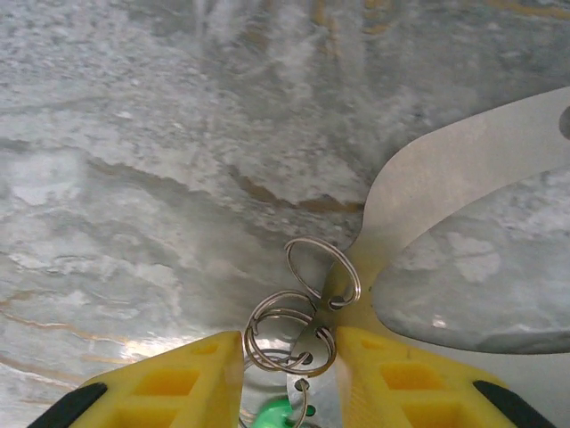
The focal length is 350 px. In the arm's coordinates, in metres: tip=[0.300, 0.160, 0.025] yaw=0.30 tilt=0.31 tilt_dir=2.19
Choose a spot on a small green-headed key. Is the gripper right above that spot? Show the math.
Small green-headed key: pixel (272, 415)
Spot straight below the gripper: (293, 328)
Error right in the image ≈ -0.007 m
Error up in the image ≈ -0.030 m
Image right, in the arm's axes = (cos(yaw), sin(yaw)) = (cos(0.30), sin(0.30)) = (0.955, 0.296)
Image up, in the arm's axes = (-sin(yaw), cos(yaw)) = (-0.296, 0.955)
Move = error right · image right + error up · image up = -0.007 · (0.955, 0.296) + (-0.030) · (-0.296, 0.955) = (0.002, -0.031) m
Goal = tip + move = (0.300, 0.160) + (0.002, -0.031) = (0.302, 0.129) m
Length of the move = √(0.002² + (-0.031)²) = 0.031 m
Lined up (within 0.02 m)? 0.031 ≥ 0.02, so no
